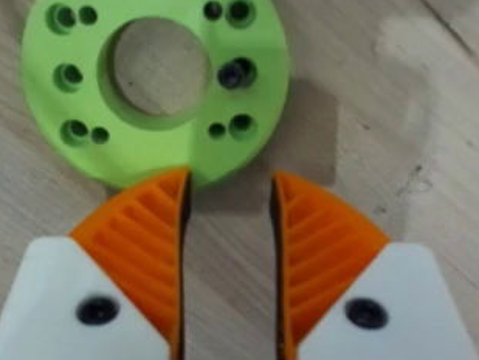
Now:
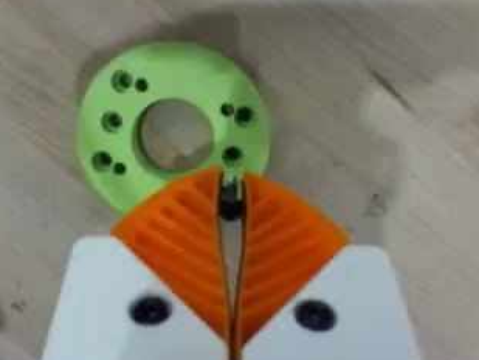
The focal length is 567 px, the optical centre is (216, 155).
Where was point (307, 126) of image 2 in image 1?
[332, 76]
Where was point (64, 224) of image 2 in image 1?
[14, 199]
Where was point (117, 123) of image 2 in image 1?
[74, 71]
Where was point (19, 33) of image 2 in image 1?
out of view
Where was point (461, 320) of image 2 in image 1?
out of view
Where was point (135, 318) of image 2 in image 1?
on the gripper
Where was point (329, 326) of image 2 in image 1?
on the gripper
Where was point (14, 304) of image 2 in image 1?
out of view
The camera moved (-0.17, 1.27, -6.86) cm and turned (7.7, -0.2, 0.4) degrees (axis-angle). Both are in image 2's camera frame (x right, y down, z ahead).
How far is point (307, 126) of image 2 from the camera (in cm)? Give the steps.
Match in image 1: (332, 76)
Lens distortion: small
Without the rotation = (332, 76) rotated by (-7.7, 0.2, -0.4) degrees = (333, 152)
Disparity in x = 333 − 307 = 26 px
Pixels from centre = 333 − 216 = 117 px
Depth = (focal length × move right − pixels from centre × move ahead) ÷ disparity = (567 × (-0.17) − 117 × (-6.86)) ÷ 26 = (-96.39 − (-802.62)) ÷ 26 = 706.23 ÷ 26 = 27.2 cm
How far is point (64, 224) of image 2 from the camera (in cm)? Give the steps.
Match in image 1: (14, 199)
Lens distortion: small
Without the rotation = (14, 199) rotated by (-7.7, 0.2, -0.4) degrees = (13, 278)
Disparity in y = 278 − 224 = 54 px
Pixels from centre = 278 − 155 = 123 px
Depth = (focal length × move down − pixels from centre × move ahead) ÷ disparity = (567 × 1.27 − 123 × (-6.86)) ÷ 54 = (720.09 − (-843.78)) ÷ 54 = 1563.87 ÷ 54 = 29.0 cm
